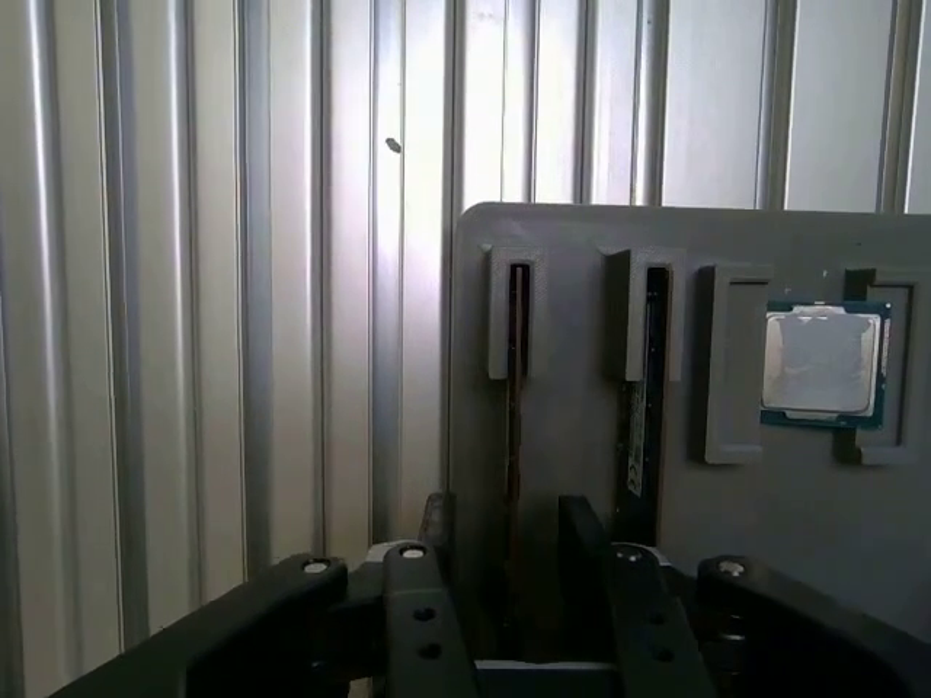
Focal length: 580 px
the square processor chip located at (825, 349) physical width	1.3 in.
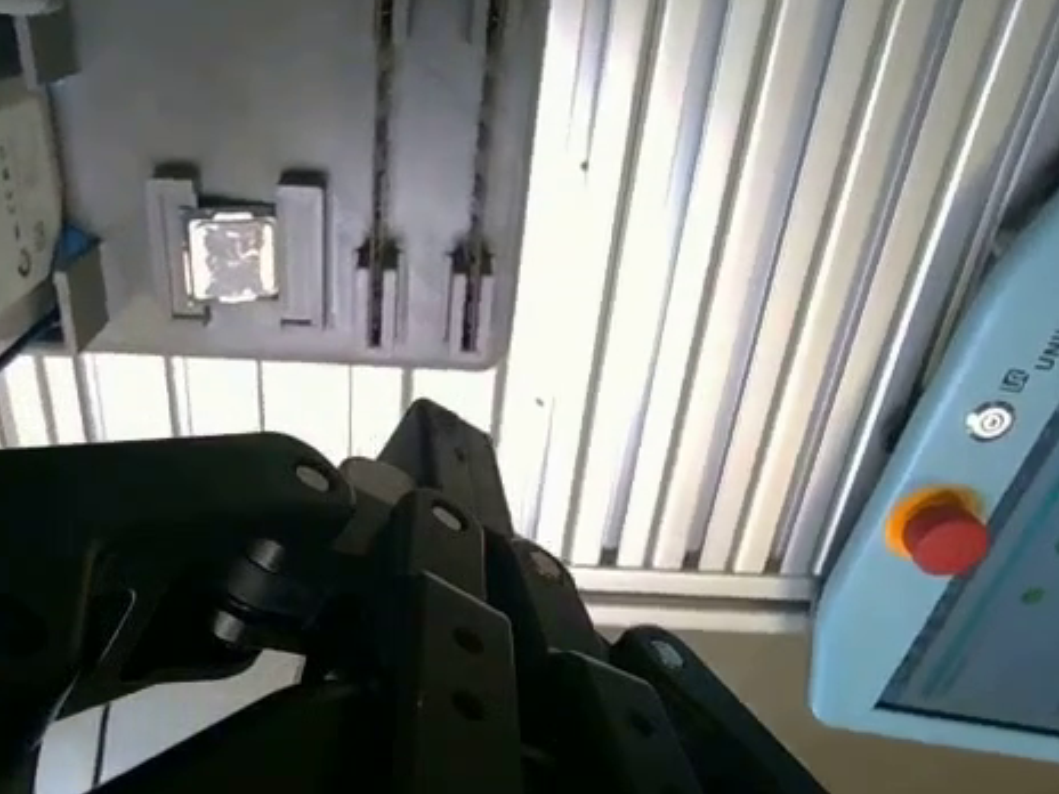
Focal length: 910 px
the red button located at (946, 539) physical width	1.2 in.
